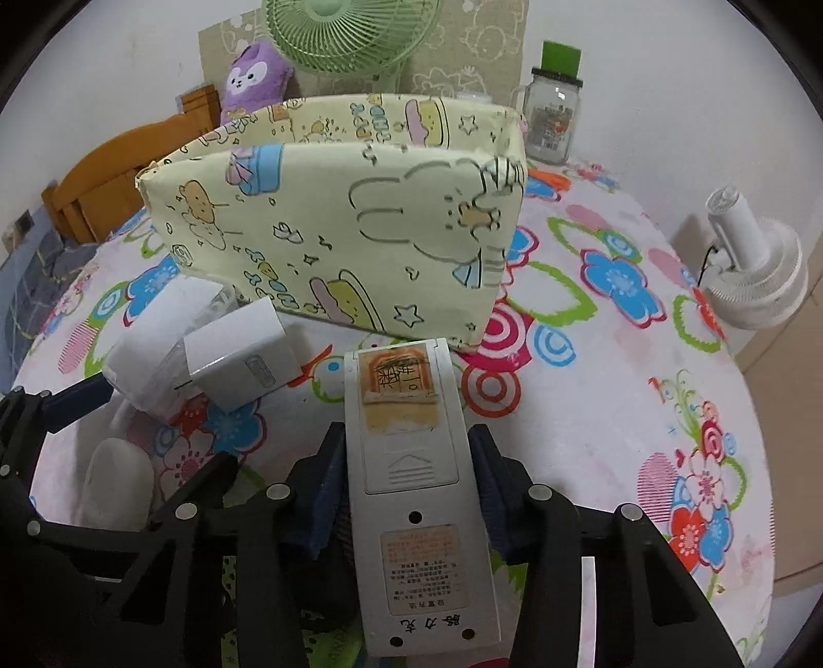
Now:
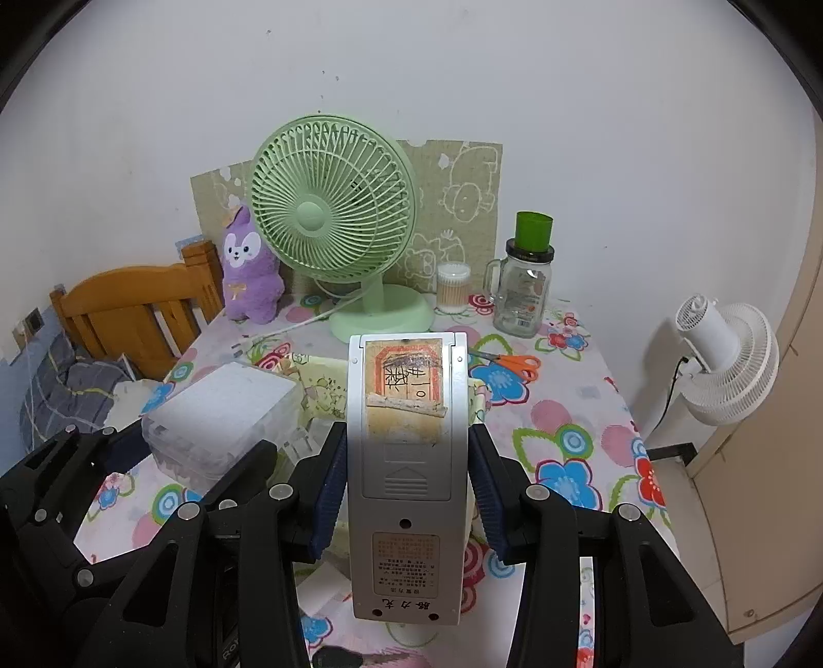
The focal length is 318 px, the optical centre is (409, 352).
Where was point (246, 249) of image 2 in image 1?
[250, 77]
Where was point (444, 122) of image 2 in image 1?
out of view
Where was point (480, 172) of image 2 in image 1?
[506, 19]
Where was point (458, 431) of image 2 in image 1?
moved
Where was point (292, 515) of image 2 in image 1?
on the gripper
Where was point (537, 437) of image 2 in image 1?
[577, 228]
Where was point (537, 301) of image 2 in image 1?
[565, 122]
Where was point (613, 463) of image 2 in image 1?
[667, 279]
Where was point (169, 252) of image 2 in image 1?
[167, 108]
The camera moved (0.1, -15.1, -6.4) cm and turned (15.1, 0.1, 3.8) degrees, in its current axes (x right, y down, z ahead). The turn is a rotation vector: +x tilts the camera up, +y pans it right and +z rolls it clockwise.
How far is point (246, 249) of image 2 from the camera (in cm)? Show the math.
Same point in image 1: (250, 77)
Lens distortion: too large to triangulate
Depth by eye ≈ 47.8 cm
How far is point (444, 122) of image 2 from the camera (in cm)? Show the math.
Same point in image 1: out of view, so can't triangulate
Depth by eye ≈ 40.8 cm
